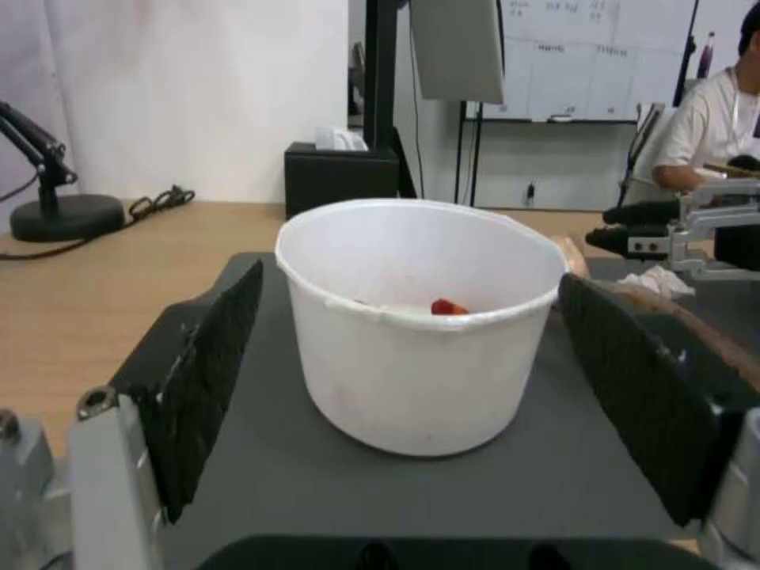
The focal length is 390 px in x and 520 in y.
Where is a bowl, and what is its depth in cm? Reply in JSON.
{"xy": [419, 334], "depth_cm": 22.9}
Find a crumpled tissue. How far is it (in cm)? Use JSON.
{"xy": [656, 280], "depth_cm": 45.8}
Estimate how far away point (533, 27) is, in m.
2.63
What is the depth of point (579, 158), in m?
3.04
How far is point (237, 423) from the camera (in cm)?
29.6
